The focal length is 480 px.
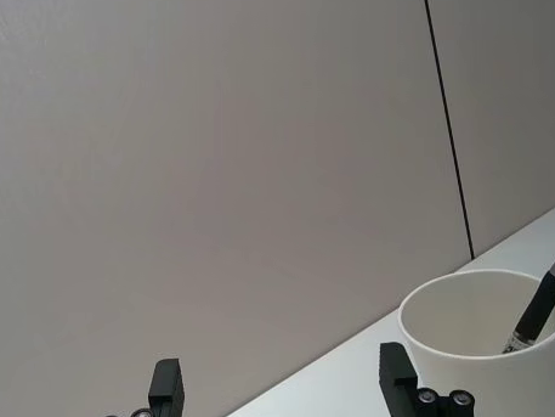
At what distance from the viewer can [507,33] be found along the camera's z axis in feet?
1.66

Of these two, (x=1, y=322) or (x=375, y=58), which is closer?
(x=1, y=322)

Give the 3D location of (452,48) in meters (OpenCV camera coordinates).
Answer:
(0.172, -0.158, 0.474)

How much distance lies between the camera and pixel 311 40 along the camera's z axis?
39.7 cm

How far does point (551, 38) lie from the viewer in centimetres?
54.2

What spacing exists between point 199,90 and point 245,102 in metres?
0.04

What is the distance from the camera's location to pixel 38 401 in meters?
0.33

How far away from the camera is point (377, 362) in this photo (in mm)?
413

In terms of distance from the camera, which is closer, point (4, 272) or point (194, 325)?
point (4, 272)

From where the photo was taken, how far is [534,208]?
57.5cm

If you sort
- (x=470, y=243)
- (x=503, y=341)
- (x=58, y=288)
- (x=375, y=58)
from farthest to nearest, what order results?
(x=470, y=243)
(x=375, y=58)
(x=58, y=288)
(x=503, y=341)

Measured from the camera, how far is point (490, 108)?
513mm

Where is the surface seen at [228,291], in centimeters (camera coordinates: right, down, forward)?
(-4.0, 6.7, 39.0)

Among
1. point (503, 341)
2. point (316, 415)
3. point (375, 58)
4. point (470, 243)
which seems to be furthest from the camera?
point (470, 243)

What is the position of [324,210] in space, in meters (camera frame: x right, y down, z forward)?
(0.042, 0.002, 0.427)

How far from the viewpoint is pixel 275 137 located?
393 millimetres

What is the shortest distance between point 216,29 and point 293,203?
0.499ft

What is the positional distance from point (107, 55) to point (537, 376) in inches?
12.46

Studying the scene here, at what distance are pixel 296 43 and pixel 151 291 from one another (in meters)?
0.23

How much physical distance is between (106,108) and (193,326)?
178 mm

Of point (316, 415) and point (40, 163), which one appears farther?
point (316, 415)

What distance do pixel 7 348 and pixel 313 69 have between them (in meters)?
0.31

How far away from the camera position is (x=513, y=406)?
24.0cm
